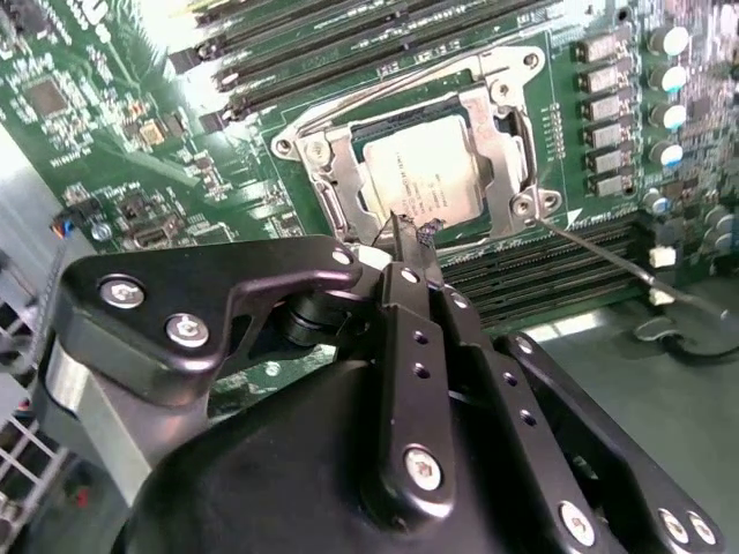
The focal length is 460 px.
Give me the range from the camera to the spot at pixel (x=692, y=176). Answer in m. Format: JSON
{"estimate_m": 0.183}
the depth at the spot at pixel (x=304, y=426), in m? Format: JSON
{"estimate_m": 0.070}
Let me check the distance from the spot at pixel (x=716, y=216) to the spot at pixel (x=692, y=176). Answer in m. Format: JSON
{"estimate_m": 0.023}
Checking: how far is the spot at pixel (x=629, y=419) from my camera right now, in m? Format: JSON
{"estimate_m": 0.174}
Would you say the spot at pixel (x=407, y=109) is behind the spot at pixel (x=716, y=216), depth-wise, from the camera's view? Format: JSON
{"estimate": false}
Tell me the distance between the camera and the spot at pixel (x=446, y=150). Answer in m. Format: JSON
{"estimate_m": 0.168}
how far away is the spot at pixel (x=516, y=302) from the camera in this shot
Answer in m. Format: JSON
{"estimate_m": 0.213}
